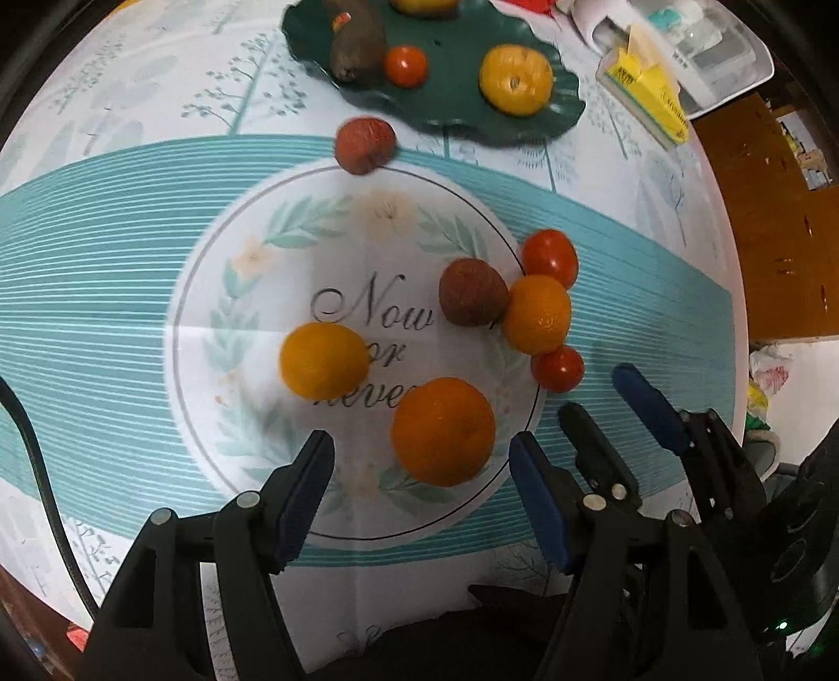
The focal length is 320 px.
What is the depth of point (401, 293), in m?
0.154
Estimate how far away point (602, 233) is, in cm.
20.1
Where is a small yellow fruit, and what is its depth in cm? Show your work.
Position in the image: (324, 360)
Opposite edges: (324, 323), (324, 399)
Span in pixels = 399 - 323 = 76 px
True span ≈ 3.0 cm
Depth = focal length * true span / span in pixels = 320 * 3.0 / 76 = 12.6 cm
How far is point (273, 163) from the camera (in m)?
0.136
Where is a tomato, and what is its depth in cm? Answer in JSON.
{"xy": [549, 254], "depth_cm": 15.2}
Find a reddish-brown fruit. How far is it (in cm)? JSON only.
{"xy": [365, 143], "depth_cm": 12.6}
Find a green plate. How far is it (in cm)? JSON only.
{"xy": [450, 100], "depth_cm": 16.1}
